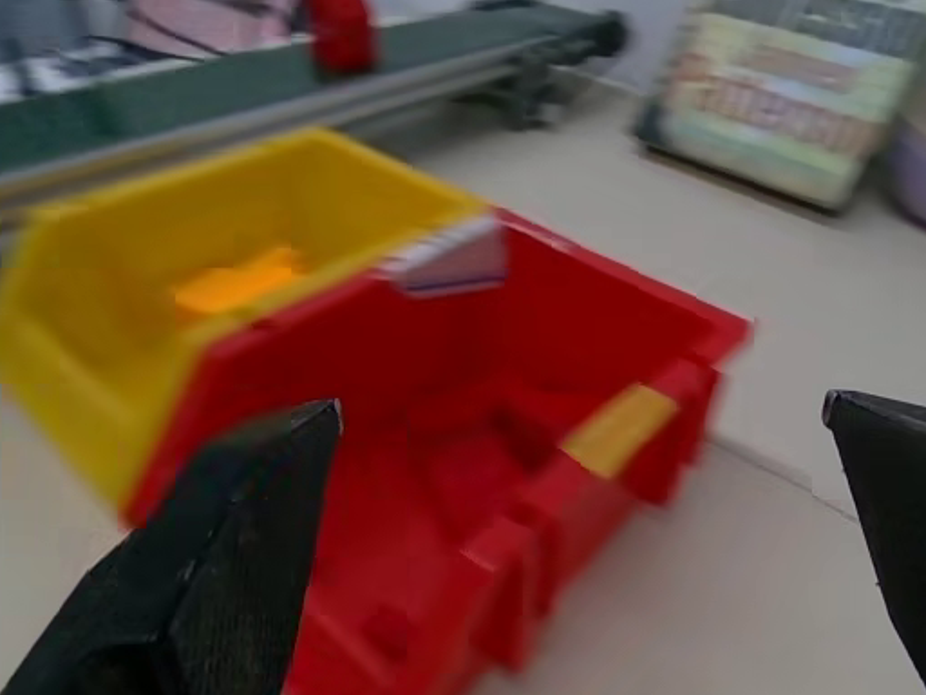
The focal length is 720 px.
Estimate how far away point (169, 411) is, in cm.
21.5
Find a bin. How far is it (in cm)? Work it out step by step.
Location: (127, 277)
Edges: (21, 404), (346, 139)
Size in the image = √((346 - 21)² + (404 - 139)²) = 419 px
Real size ≈ 17.7 cm
Distance = focal length · real size / size in the image = 720 · 17.7 / 419 = 30.4 cm
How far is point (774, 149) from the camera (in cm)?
50.1
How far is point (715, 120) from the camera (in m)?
0.52
